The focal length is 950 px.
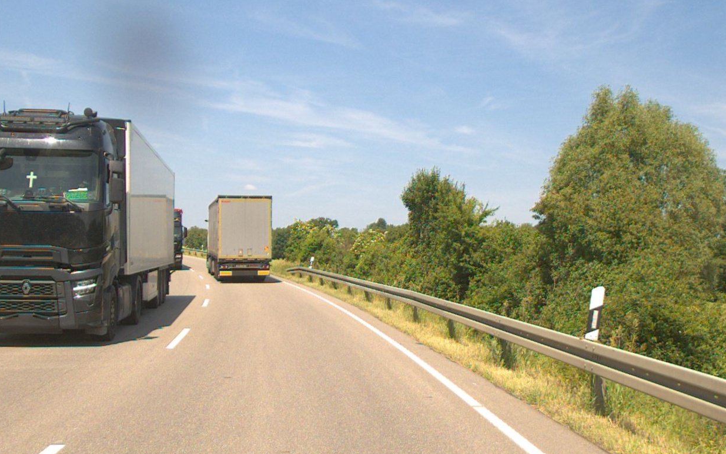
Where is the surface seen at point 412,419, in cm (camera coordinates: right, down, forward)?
(46, 173, 893)

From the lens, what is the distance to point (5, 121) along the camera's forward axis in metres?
16.9

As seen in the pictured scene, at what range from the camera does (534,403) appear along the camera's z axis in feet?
33.5

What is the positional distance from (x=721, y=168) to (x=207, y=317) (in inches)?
2247

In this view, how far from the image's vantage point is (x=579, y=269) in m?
24.3

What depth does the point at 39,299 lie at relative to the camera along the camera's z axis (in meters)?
16.3

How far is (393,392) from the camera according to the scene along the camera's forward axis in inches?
423

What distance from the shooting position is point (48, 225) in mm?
16406

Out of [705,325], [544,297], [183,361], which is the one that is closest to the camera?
[183,361]

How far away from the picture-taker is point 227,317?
74.0 ft

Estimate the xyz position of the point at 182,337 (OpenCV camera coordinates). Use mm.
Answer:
(-3336, 1948, 17364)

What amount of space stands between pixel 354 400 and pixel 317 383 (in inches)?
53.5

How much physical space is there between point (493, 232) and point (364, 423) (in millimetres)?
28727

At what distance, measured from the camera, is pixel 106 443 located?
25.0 ft

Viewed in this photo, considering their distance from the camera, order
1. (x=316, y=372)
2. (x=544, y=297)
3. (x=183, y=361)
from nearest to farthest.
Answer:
(x=316, y=372) → (x=183, y=361) → (x=544, y=297)

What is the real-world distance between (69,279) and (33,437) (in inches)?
355

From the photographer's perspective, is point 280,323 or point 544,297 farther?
point 544,297

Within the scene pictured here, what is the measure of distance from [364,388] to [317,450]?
135 inches

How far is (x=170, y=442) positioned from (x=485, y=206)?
97.3ft

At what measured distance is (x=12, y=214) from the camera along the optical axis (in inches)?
642

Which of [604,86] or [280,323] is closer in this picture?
[280,323]

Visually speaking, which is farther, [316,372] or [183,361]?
[183,361]

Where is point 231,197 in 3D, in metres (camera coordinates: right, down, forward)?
(-6.03, -1.29, 43.51)
